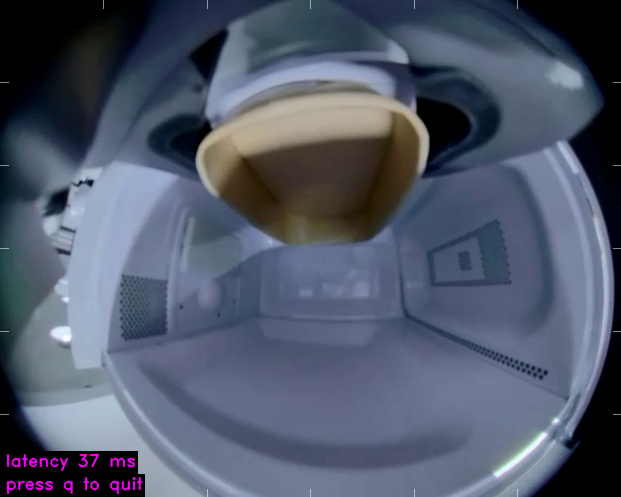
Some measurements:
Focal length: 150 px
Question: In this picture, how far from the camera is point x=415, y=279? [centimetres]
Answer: 20

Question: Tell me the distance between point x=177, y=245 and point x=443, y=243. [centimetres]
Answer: 31

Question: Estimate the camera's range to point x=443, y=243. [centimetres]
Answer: 15

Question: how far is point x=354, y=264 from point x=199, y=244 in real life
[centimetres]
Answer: 25

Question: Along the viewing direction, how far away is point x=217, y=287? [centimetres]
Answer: 18

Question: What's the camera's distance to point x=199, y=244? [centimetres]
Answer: 16

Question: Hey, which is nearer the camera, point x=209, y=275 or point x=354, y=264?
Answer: point x=209, y=275

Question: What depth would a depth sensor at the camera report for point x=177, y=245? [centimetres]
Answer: 12

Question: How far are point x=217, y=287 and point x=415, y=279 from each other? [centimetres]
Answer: 30

